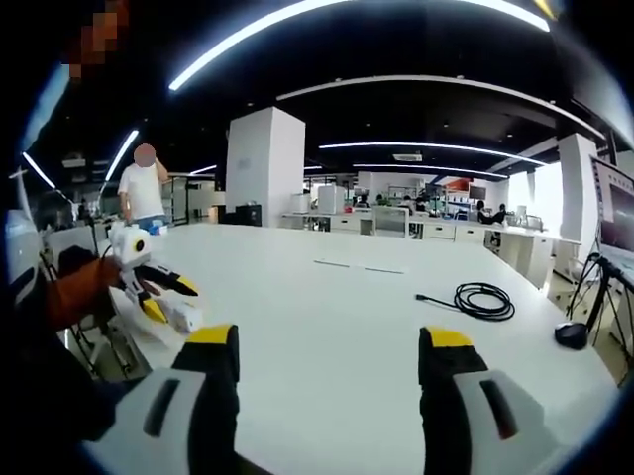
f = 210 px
Is the distance from the camera to the spot at pixel (296, 90) greater than the distance to the spot at pixel (213, 258)? Answer: Yes
Tell me the distance from the viewpoint to the spot at pixel (396, 187). Roughly is fine. Answer: 5.6 m
I need to know which of the spot at pixel (458, 205) and the spot at pixel (325, 208) is farther from the camera. Answer: The spot at pixel (458, 205)
The spot at pixel (171, 253) — depth? Roughly is fine. Answer: 0.7 m
